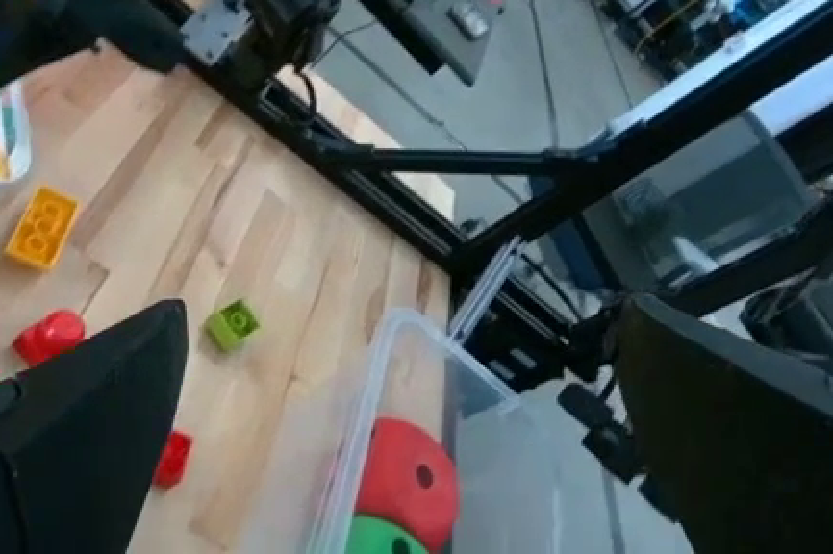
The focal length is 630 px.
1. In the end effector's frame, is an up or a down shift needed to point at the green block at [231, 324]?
down
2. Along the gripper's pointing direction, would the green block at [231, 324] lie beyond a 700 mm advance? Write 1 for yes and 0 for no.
0
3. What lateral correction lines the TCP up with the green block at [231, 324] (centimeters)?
left by 10.1 cm
